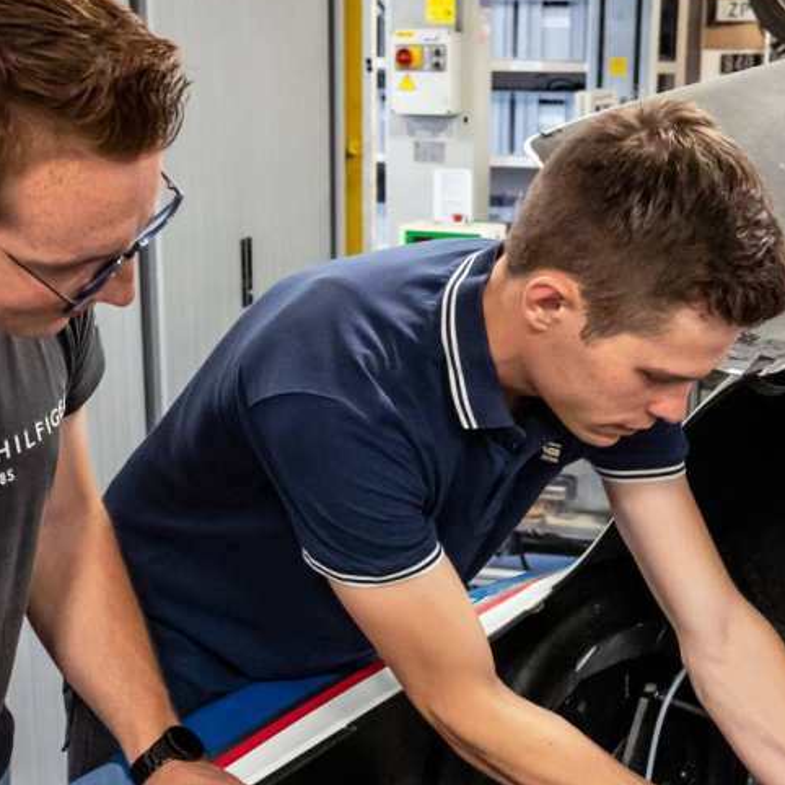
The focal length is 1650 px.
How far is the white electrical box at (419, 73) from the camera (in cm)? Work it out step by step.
Opposite edges: (424, 28), (424, 118)
True size ≈ 30.2 cm
Size in the image = 118 - 28 = 90 px
Depth = focal length × true size / size in the image = 1650 × 30.2 / 90 = 553.7 cm
